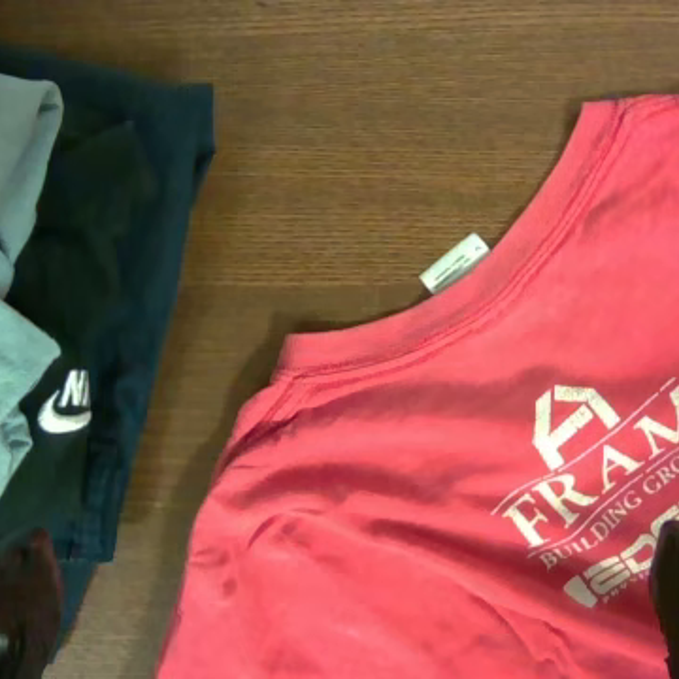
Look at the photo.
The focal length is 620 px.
(1) Moving the small white tag @ (464, 255) the least distance sideways to touch a side border, which border, right or left, would it touch?
Solution: Right
(2) In this photo, which edge of the small white tag @ (464, 255) faces toward the logo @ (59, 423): left or right?
Solution: Left
(3) For a grab at the centre of this view, which way should the robot correct to get the logo, left or right?
Solution: Left
